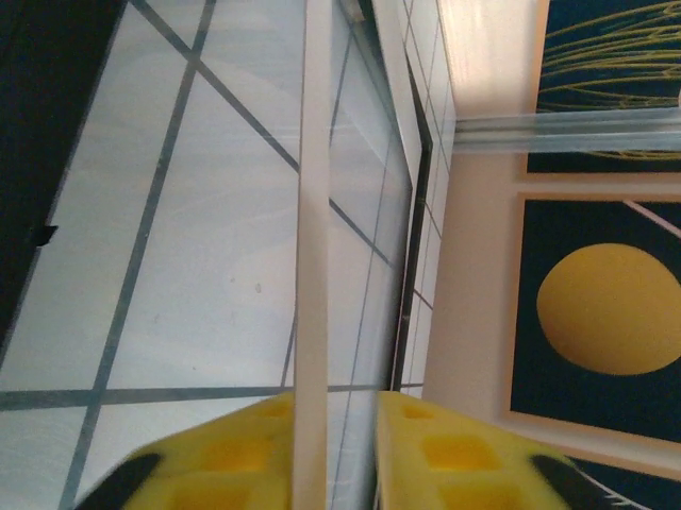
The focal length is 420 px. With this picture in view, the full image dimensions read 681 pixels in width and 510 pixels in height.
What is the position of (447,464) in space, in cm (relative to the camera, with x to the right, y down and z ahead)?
(1.9, 3.6, 7.2)

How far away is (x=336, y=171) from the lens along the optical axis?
23.4 cm

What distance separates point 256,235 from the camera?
0.167 m

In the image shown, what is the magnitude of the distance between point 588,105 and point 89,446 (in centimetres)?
68.1

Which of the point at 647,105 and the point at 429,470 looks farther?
the point at 647,105

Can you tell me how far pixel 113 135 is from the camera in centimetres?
10.4

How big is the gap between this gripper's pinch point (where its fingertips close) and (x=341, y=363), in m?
0.174

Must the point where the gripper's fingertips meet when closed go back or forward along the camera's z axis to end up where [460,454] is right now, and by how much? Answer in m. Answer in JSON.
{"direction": "back", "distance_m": 0.022}

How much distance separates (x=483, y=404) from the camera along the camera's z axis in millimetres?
575

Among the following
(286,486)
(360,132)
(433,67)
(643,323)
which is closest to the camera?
(286,486)

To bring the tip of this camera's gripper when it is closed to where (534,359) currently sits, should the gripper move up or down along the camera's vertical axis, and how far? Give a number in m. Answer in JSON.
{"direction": "down", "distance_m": 0.106}

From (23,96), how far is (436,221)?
506 mm

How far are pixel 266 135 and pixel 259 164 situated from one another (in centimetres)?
1.3

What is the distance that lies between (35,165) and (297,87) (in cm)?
12.9

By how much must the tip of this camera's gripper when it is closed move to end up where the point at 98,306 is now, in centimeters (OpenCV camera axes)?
(-6.1, -2.2, 1.0)

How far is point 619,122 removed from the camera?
0.582m

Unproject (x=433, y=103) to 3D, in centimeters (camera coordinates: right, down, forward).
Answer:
(10.7, -17.3, 47.0)

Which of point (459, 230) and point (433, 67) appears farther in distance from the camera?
point (459, 230)

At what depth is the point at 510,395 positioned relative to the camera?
0.569m

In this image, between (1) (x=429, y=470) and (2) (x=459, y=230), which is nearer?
(1) (x=429, y=470)

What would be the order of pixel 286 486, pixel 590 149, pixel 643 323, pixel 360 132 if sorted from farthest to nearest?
pixel 590 149
pixel 643 323
pixel 360 132
pixel 286 486

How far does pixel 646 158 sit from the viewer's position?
1.945 feet

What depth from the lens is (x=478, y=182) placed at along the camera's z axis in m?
0.660

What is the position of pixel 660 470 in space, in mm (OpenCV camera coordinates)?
(387, 256, 502)

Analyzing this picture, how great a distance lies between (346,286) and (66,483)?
181 mm

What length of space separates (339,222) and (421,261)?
25.2 centimetres

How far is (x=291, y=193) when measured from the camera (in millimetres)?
189
